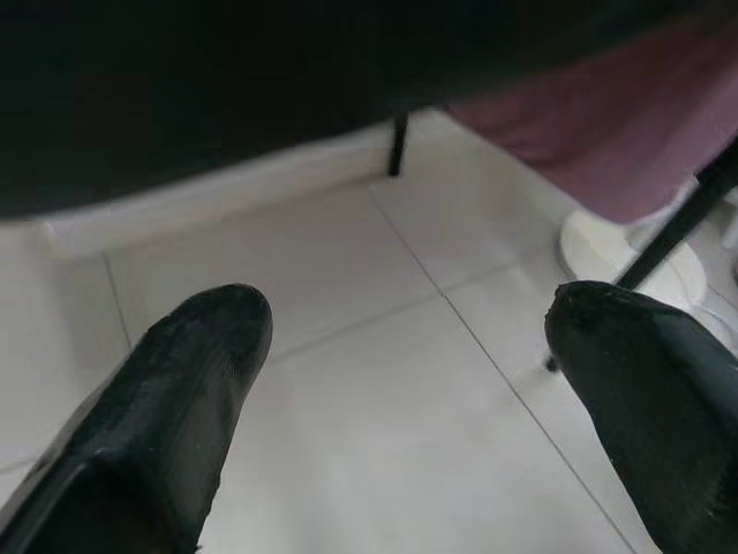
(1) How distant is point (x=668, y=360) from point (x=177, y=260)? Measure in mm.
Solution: 952 mm.
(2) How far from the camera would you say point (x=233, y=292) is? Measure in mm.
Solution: 88 mm.
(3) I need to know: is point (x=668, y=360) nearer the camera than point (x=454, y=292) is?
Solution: Yes.
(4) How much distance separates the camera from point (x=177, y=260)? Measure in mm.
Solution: 913 mm.
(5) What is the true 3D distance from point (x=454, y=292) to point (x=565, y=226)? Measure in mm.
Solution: 288 mm.
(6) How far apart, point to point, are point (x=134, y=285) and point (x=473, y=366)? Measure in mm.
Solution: 656 mm.
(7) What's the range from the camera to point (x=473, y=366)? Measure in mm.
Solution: 877 mm.
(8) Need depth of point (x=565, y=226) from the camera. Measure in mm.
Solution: 992 mm.
